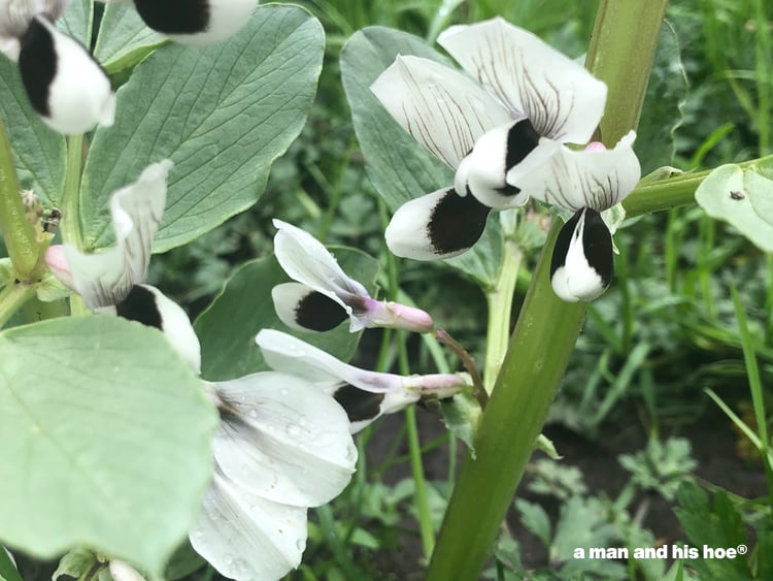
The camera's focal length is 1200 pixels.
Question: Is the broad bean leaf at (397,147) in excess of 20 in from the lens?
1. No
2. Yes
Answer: 1. No

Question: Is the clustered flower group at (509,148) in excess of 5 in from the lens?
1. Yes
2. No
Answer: 1. Yes

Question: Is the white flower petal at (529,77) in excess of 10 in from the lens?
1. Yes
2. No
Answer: 2. No

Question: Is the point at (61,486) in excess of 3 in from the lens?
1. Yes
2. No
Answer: 1. Yes

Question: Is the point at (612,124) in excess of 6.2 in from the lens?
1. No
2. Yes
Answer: 2. Yes

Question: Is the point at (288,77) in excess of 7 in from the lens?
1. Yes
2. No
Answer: 1. Yes

